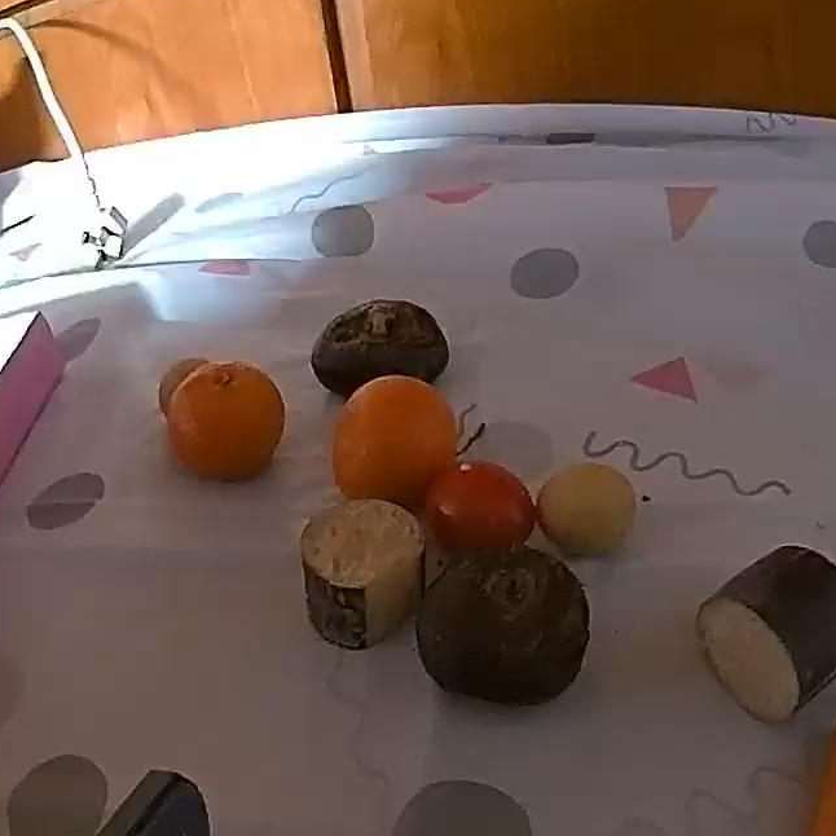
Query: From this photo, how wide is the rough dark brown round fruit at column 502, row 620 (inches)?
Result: ~1.6 inches
